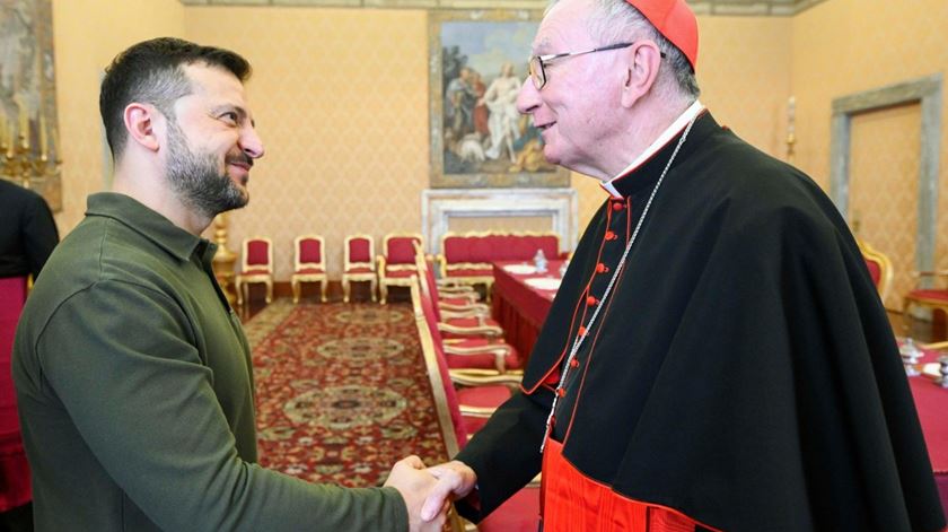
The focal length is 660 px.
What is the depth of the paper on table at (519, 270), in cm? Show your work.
Opposite edges: (502, 269), (535, 269)
True span ≈ 33.1 cm
Span in pixels = 535 - 502 = 33 px
Depth = focal length · true span / span in pixels = 660 · 33.1 / 33 = 662.0 cm
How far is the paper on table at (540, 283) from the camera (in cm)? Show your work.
Opposite edges: (523, 282), (560, 282)
True span ≈ 30.1 cm
Span in pixels = 560 - 523 = 37 px
Depth = focal length · true span / span in pixels = 660 · 30.1 / 37 = 536.9 cm
